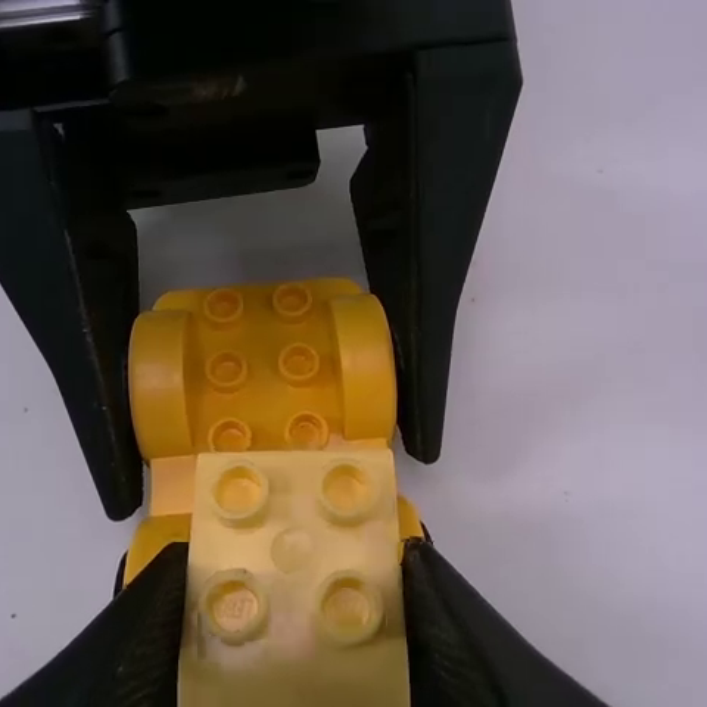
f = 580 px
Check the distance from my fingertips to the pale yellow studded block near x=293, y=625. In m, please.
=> Approx. 0.011 meters
